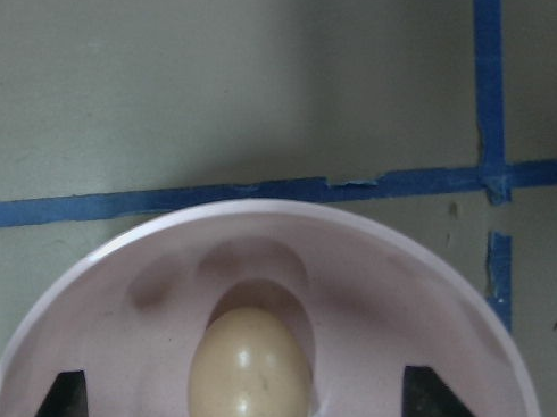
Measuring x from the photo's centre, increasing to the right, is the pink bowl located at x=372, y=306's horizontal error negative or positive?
positive
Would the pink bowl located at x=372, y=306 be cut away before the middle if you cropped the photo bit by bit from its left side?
no
